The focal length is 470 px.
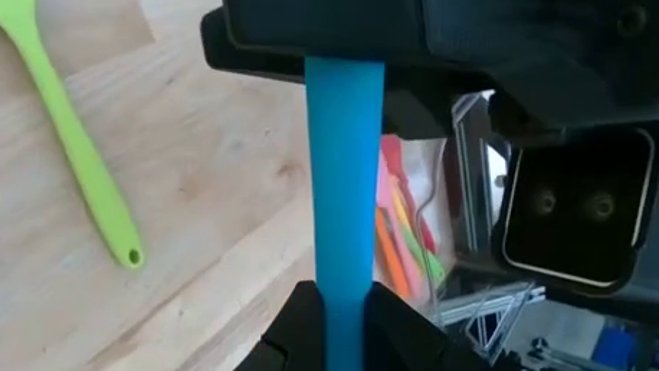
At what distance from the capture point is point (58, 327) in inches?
9.15

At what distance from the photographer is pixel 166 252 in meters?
0.278

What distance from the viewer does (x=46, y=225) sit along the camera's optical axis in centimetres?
22.4

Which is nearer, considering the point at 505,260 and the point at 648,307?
the point at 505,260

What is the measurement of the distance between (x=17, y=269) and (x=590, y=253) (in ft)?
0.793

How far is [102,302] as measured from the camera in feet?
0.820

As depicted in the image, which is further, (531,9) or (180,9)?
(180,9)

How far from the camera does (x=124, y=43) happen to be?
0.247 meters

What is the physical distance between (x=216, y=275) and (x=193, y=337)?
4.4 cm

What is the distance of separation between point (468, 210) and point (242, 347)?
33.8 centimetres

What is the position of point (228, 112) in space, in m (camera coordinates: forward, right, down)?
(0.303, -0.066, -0.047)

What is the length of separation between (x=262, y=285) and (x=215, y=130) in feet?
0.400

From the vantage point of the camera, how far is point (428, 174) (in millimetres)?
509

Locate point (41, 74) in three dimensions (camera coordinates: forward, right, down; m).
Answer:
(0.205, -0.131, -0.051)

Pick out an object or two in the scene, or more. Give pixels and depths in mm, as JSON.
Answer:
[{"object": "blue handle", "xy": [341, 331], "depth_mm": 78}]

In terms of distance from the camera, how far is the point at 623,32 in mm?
90

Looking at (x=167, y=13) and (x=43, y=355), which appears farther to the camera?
(x=167, y=13)

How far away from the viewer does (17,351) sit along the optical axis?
0.218 meters
